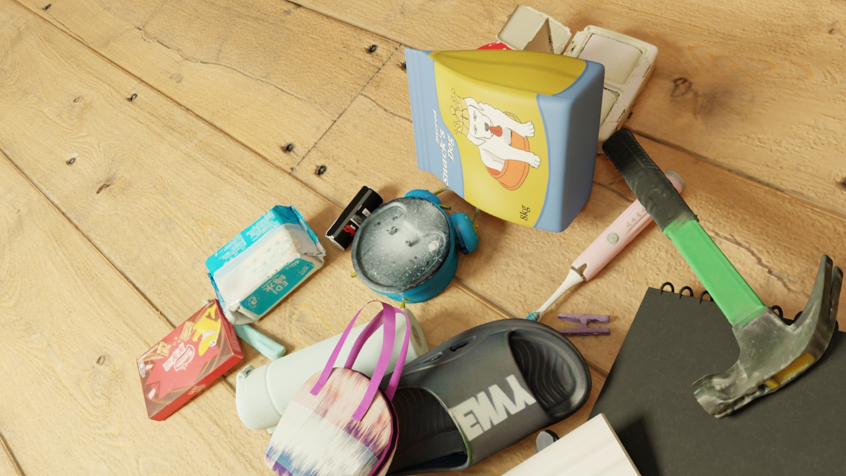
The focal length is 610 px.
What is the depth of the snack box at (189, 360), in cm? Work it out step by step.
Opposite edges: (143, 397), (232, 326)
Physical size across the line of sight ≈ 13.7 cm
Apparent size = √((232 - 143)² + (397 - 326)²) = 114 px
Depth = focal length · physical size / apparent size = 610 · 13.7 / 114 = 73.3 cm
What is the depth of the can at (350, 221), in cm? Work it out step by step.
Opposite edges: (375, 190), (334, 244)
Physical size across the line of sight ≈ 8.3 cm
Apparent size = √((375 - 334)² + (244 - 190)²) = 68 px
Depth = focal length · physical size / apparent size = 610 · 8.3 / 68 = 74.5 cm
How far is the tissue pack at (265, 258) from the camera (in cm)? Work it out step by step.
Opposite edges: (219, 304), (312, 230)
Physical size across the line of sight ≈ 14.4 cm
Apparent size = √((312 - 219)² + (304 - 230)²) = 119 px
Depth = focal length · physical size / apparent size = 610 · 14.4 / 119 = 73.8 cm
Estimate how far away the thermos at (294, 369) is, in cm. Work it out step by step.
Opposite edges: (236, 410), (417, 320)
Physical size across the line of sight ≈ 21.2 cm
Apparent size = √((417 - 236)² + (410 - 320)²) = 202 px
Depth = focal length · physical size / apparent size = 610 · 21.2 / 202 = 64.0 cm
